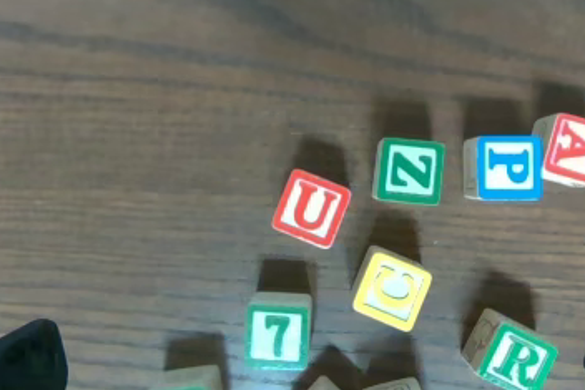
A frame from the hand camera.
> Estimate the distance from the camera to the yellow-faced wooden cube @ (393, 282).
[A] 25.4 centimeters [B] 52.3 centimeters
[A] 25.4 centimeters
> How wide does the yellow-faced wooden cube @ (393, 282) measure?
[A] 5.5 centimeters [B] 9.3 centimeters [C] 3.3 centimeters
[C] 3.3 centimeters
